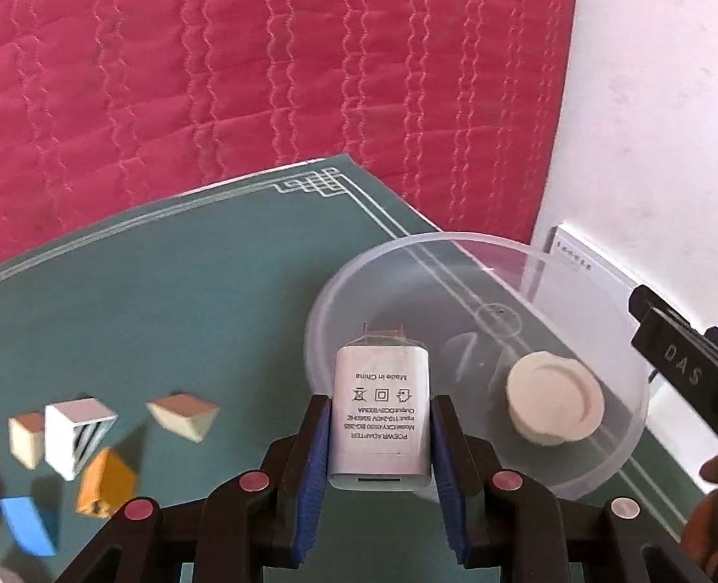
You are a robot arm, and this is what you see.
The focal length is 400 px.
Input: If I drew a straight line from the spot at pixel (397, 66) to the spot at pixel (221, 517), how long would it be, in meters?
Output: About 0.559 m.
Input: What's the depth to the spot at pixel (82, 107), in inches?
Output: About 12.9 in.
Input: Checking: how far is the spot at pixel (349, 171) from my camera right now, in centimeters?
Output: About 48.0 cm.
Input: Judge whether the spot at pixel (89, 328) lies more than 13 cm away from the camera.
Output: Yes.
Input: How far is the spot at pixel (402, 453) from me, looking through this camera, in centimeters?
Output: About 10.2 cm.
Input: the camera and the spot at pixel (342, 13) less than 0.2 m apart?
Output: No.
